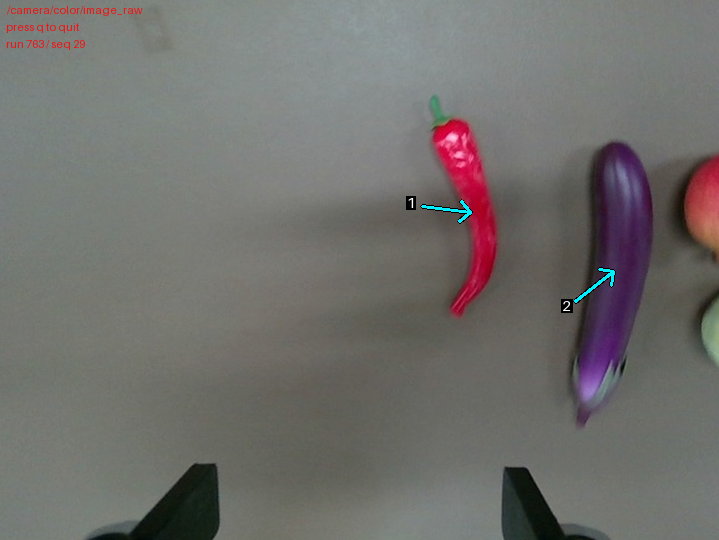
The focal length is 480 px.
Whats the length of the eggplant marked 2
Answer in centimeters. 21.6 cm
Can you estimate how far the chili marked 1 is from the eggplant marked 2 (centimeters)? 12.1 cm
